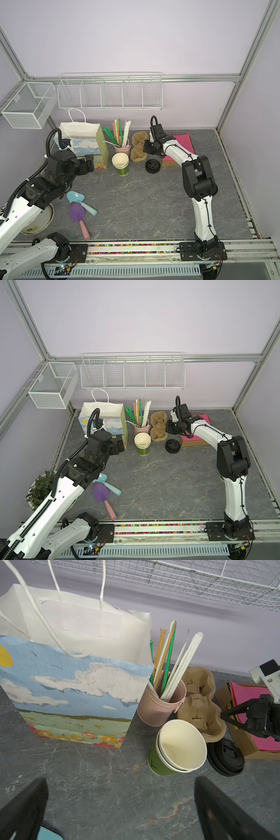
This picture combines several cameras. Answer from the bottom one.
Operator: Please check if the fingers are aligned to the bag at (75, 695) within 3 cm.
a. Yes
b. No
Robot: b
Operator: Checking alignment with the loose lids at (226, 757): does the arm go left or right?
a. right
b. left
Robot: a
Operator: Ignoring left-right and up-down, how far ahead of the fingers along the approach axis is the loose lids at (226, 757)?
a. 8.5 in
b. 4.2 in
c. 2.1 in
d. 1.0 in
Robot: a
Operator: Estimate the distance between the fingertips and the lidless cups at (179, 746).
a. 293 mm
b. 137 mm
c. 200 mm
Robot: a
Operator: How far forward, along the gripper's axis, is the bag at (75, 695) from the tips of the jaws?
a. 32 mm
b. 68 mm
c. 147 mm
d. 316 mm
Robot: c
